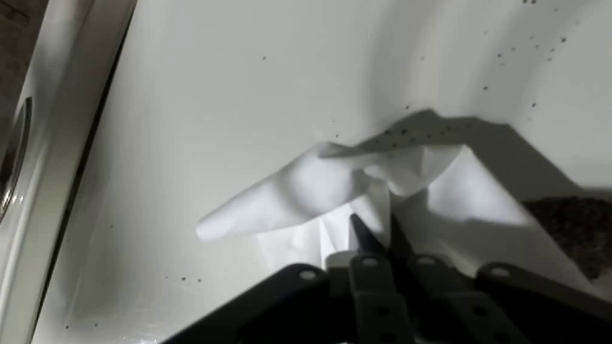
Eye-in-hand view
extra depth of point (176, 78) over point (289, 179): 1.8 inches
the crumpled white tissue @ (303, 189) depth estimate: 6.1 inches
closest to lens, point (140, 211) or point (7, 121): Point (140, 211)
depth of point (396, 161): 6.0 inches
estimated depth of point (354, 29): 7.3 inches
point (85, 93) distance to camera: 9.6 inches
